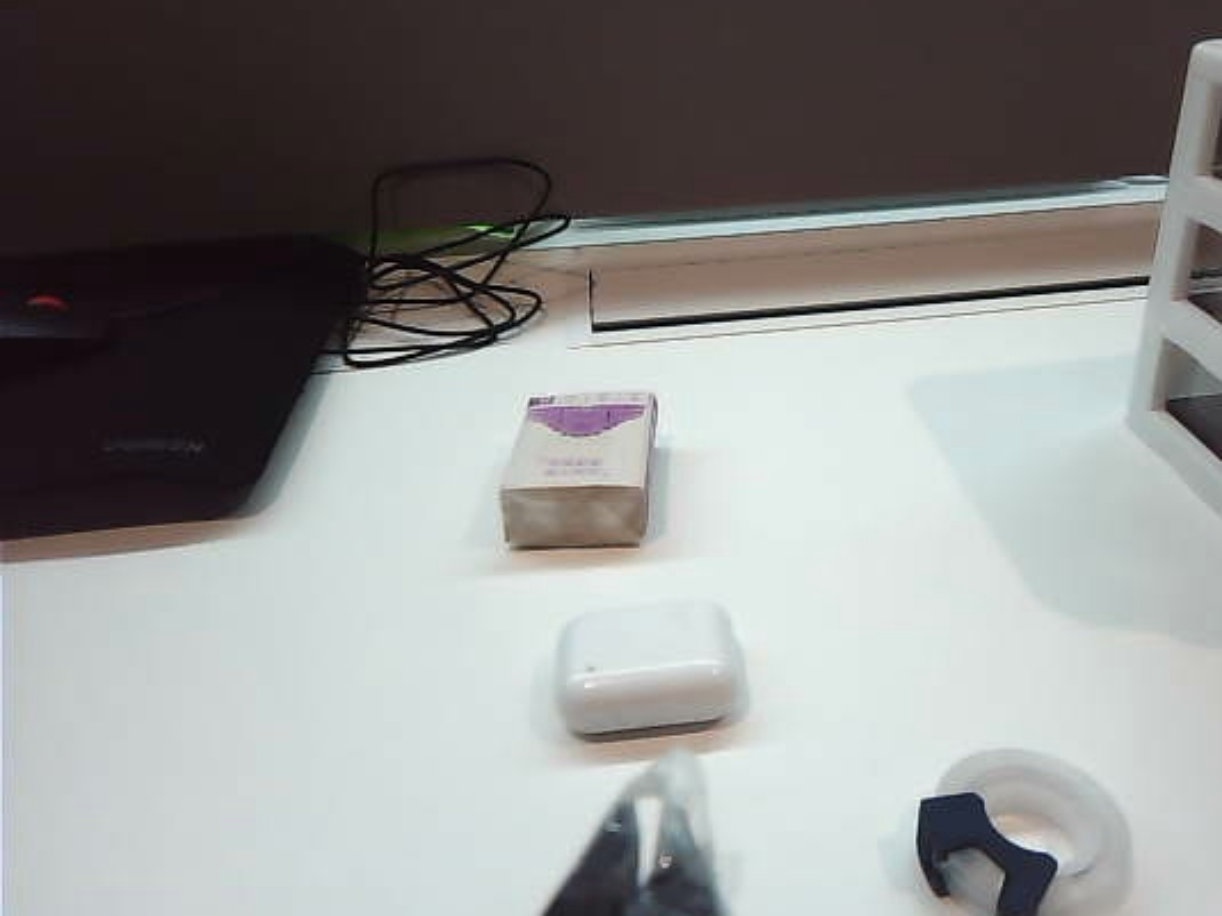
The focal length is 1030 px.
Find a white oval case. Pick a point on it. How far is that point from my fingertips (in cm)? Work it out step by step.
Where the fingertips would meet: pixel (648, 847), depth ~ 9.5 cm
White oval case: pixel (649, 665), depth ~ 30.4 cm
Forward = object depth - fingertip depth = 30.4 - 9.5 = 20.9 cm
Right of the fingertips ~ -2.0 cm
Down from the fingertips ~ 3.1 cm
Straight-line distance = sqrt(forward**2 + right**2 + down**2) = sqrt(20.9**2 + (-2.0)**2 + 3.1**2) = 21.2 cm
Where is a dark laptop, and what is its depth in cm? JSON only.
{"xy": [138, 373], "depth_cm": 47.2}
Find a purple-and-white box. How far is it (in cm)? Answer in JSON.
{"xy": [581, 467], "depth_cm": 38.6}
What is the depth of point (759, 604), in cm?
35.9
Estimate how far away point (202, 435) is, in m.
0.42
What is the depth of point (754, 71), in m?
0.62
